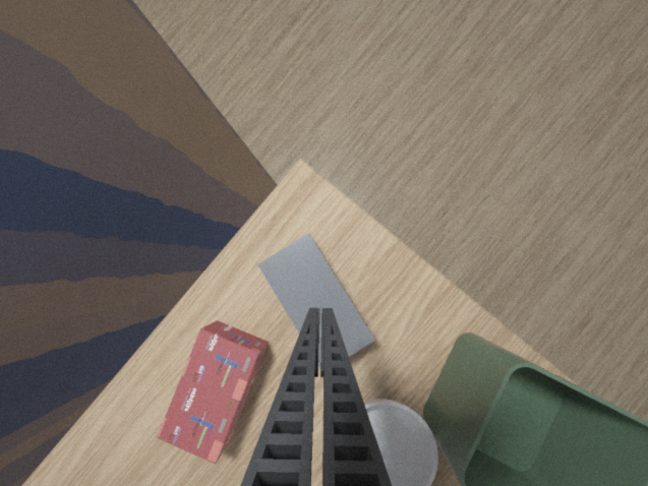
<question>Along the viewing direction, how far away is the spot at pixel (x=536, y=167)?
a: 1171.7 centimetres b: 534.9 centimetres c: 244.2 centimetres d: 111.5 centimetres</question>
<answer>d</answer>
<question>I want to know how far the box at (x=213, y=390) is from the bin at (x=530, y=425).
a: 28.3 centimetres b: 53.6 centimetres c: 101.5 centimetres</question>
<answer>a</answer>
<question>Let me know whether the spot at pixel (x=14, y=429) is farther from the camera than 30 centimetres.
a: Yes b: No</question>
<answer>a</answer>
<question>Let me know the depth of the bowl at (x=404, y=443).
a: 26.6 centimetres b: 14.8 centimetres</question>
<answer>a</answer>
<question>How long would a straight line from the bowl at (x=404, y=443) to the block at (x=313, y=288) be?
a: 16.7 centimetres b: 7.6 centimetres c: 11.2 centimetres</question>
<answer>a</answer>
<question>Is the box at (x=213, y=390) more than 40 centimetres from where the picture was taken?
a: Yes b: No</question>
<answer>b</answer>
